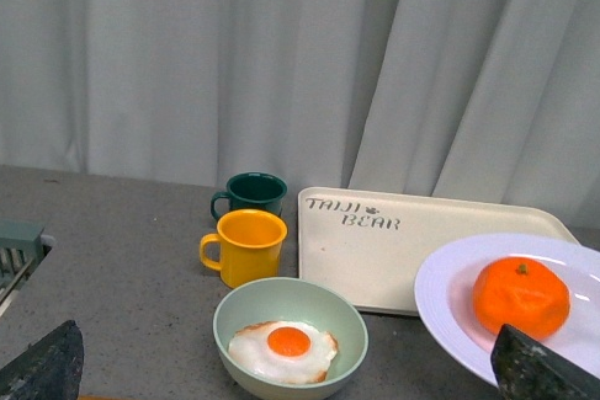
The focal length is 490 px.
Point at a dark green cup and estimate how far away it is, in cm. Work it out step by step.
Pixel: (248, 190)
Endpoints: (212, 197), (286, 193)
Apparent size = √((286 - 212)² + (197 - 193)²) = 74 px
True size ≈ 9.4 cm
Distance from the camera = focal length × true size / apparent size = 490 × 9.4 / 74 = 62.2 cm
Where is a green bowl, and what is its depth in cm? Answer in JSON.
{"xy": [272, 298], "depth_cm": 48.3}
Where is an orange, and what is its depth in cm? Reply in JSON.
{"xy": [516, 291], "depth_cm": 44.0}
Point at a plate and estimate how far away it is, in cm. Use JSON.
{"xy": [590, 340], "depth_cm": 46.5}
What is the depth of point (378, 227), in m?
0.687
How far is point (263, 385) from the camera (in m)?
0.381
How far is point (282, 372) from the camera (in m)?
0.423
